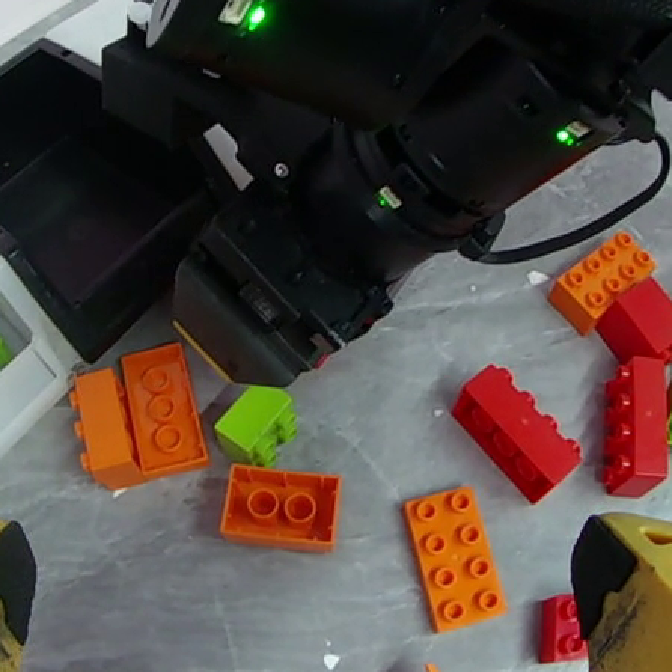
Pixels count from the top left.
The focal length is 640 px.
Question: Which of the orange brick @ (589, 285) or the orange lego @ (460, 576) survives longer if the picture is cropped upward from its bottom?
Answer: the orange brick

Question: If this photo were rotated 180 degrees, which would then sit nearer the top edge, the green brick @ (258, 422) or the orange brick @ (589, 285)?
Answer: the green brick

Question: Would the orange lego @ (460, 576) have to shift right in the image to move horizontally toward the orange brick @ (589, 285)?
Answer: yes

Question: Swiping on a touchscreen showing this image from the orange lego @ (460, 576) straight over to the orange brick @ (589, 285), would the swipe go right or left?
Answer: right

